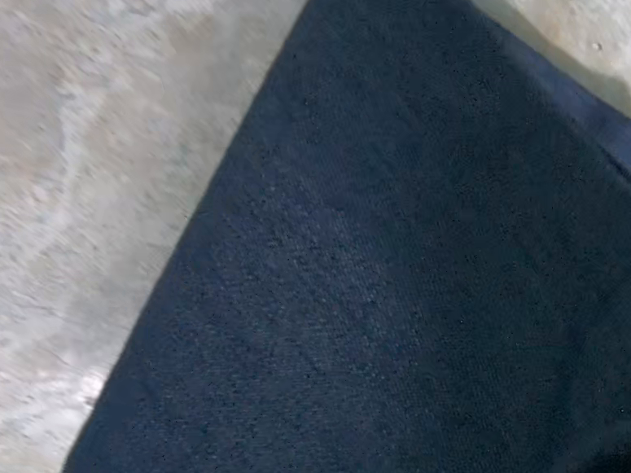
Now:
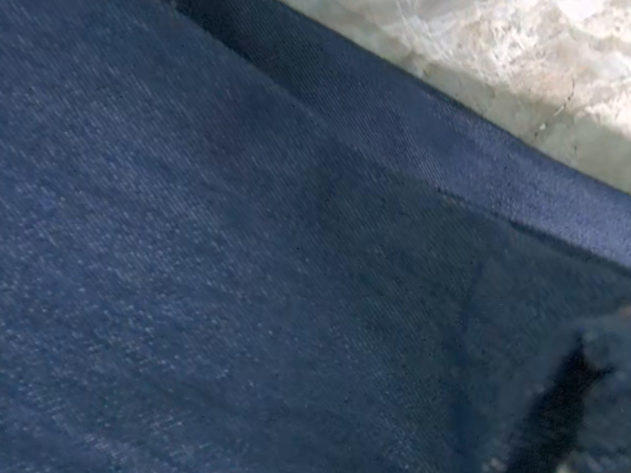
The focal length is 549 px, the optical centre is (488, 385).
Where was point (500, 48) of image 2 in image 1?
out of view
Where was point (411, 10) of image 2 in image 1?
out of view
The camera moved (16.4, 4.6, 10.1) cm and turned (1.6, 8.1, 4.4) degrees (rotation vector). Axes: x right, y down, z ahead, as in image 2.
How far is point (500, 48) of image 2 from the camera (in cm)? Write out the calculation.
In image 1: out of view, so can't triangulate
Depth by eye ~ 18.8 cm
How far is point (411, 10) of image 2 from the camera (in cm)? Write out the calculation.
In image 1: out of view, so can't triangulate
Depth by eye ~ 17.3 cm
